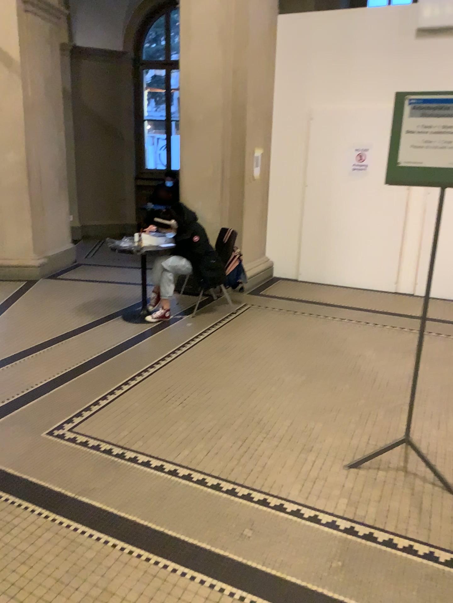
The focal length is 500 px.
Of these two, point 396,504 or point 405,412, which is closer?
point 396,504

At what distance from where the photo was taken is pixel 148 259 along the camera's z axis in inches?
183

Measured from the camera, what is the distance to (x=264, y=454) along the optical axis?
2.65 m

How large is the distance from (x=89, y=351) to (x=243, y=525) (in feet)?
7.20

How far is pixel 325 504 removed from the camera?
228 centimetres

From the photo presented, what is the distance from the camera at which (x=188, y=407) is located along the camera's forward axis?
312 cm

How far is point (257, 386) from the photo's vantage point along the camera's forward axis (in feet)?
11.3

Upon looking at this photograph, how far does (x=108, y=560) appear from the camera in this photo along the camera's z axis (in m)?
1.93

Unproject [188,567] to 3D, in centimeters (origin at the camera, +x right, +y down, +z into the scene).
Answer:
(-14, 104, 190)

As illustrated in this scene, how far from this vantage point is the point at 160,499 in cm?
229

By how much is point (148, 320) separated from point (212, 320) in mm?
591

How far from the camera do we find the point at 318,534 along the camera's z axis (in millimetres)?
2096

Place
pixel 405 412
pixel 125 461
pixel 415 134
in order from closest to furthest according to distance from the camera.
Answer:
pixel 415 134 < pixel 125 461 < pixel 405 412

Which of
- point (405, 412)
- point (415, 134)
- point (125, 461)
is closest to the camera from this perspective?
point (415, 134)

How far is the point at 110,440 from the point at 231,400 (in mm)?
837

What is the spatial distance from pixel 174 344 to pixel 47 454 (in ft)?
5.44

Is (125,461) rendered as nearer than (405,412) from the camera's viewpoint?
Yes

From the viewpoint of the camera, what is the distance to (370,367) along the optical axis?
12.4ft

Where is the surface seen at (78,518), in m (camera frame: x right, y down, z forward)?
(-0.63, 0.96, 2.15)

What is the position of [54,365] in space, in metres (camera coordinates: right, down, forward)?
(-1.25, 0.51, 3.66)

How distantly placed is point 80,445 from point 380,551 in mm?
1565

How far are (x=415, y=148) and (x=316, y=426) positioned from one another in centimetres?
163
